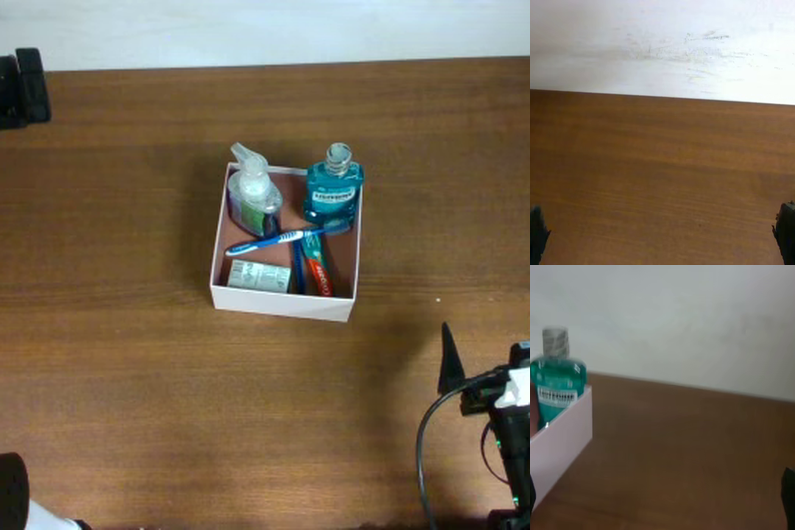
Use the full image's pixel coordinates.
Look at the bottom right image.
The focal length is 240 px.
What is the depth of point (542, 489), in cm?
27.9
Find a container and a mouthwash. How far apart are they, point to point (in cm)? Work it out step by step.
Container: at (556, 442), depth ≈ 28.7 cm
Mouthwash: at (557, 382), depth ≈ 32.1 cm
Difference across the image ≈ 7.5 cm
Depth difference = 32.1 - 28.7 = 3.4 cm
Straight-line distance = √(difference across the image² + depth difference²) = √(7.5² + 3.4²) = 8.2 cm
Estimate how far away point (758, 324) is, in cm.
54.1
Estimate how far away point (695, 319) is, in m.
0.555
